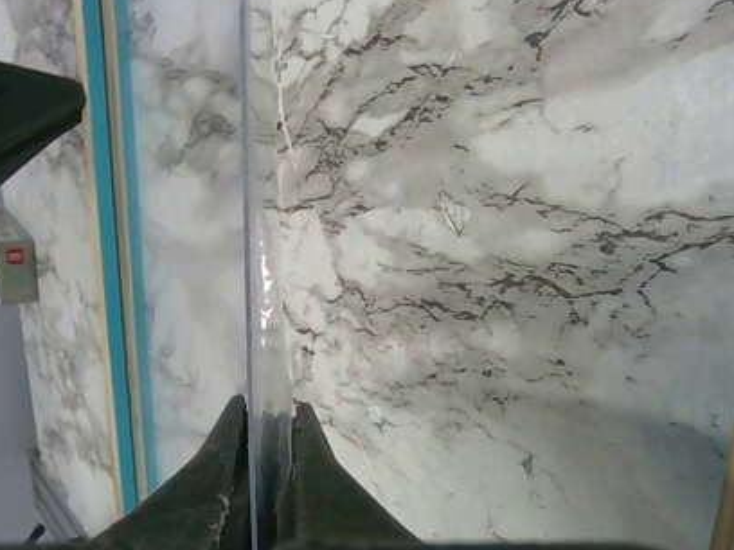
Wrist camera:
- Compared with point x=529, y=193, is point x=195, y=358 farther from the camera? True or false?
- true
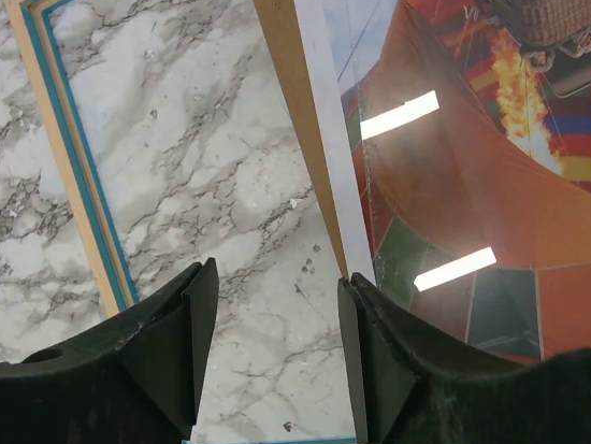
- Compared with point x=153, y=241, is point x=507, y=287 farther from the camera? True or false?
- false
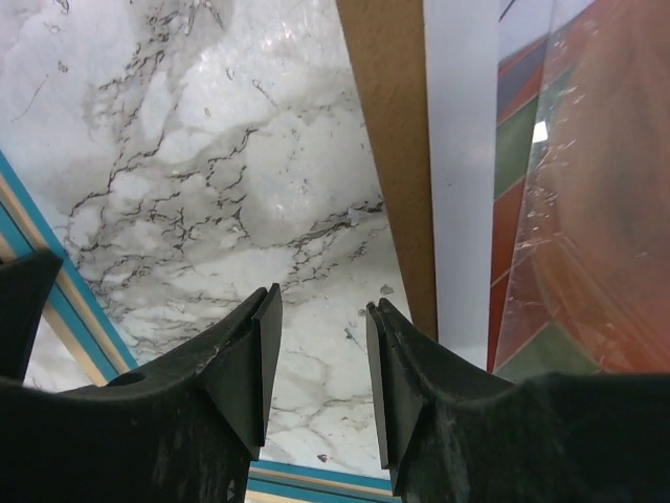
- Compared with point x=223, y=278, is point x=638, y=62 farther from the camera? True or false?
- false
